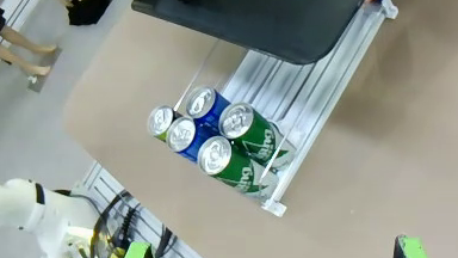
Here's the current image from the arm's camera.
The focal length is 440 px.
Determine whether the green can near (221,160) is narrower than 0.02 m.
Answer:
nope
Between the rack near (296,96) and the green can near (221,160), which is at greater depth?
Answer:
the rack
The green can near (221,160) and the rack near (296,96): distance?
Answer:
20.7 cm
